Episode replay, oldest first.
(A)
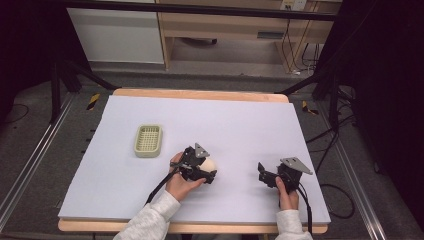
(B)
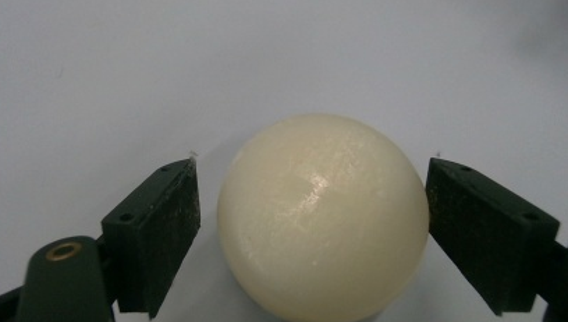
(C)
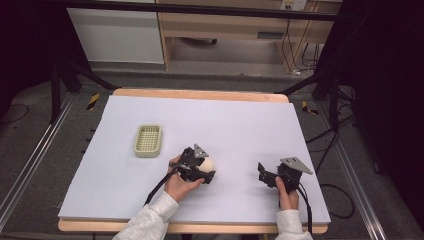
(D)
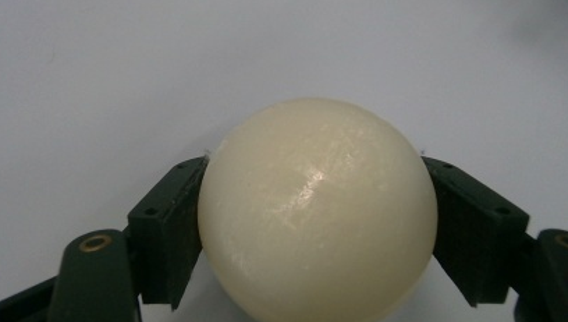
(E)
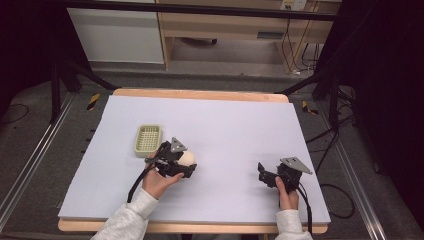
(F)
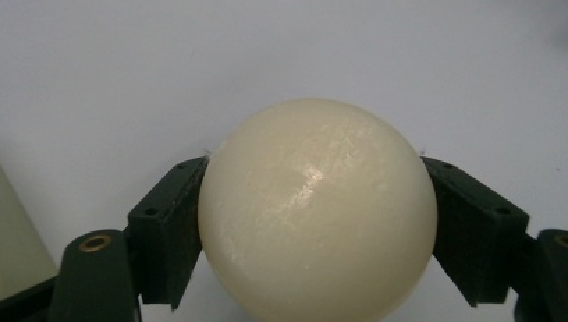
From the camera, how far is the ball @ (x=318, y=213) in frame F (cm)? It's about 7.0 centimetres away.
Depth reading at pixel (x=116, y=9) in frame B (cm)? Roughly 17.1 centimetres.
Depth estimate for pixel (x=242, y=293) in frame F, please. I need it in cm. About 7.0 centimetres.
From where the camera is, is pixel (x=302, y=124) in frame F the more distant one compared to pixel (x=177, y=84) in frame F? nope
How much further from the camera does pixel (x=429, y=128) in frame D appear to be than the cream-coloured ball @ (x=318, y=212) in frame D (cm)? Estimated 6.8 centimetres.
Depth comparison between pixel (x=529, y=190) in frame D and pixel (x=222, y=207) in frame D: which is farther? Farther: pixel (x=529, y=190) in frame D
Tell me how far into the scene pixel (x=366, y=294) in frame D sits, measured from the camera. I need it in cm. Its depth is about 6.8 centimetres.
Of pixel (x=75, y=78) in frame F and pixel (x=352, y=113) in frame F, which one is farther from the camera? Pixel (x=75, y=78) in frame F, it's more distant.
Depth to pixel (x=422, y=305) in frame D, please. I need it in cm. It's roughly 10.8 centimetres from the lens.
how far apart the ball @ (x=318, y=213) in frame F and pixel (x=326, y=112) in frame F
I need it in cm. Roughly 2.8 centimetres.
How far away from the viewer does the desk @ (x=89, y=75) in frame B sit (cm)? About 15.1 centimetres from the camera.
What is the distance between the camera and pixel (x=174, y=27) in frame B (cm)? It's 16.6 centimetres away.
